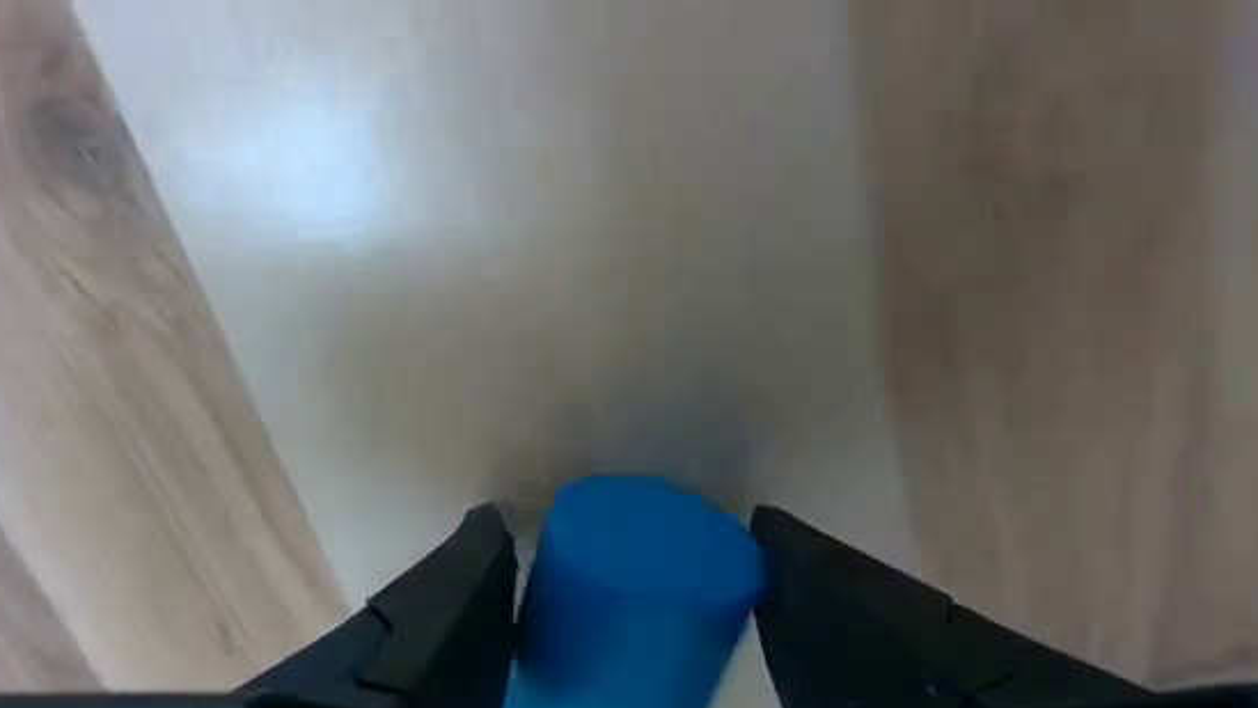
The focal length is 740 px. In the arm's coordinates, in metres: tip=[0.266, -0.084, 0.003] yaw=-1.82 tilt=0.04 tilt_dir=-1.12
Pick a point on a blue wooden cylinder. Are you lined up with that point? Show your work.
Blue wooden cylinder: at (622, 619)
Going straight down, the gripper lands at: (630, 548)
Gap right in the picture: about -0.003 m
Gap up in the picture: about 0.003 m
Picture right, in the arm's axes = (cos(yaw), sin(yaw)) = (cos(-1.82), sin(-1.82)) = (-0.247, -0.969)
Picture up, in the arm's axes = (-sin(yaw), cos(yaw)) = (0.969, -0.247)
Move = gap right * picture right + gap up * picture up = -0.003 * (-0.247, -0.969) + 0.003 * (0.969, -0.247) = (0.004, 0.002) m
New position = tip + move = (0.266, -0.084) + (0.004, 0.002) = (0.270, -0.082) m
Length of the move = sqrt(0.004^2 + 0.002^2) = 0.004 m
Lined up (within 0.02 m)? 0.004 < 0.02, so yes
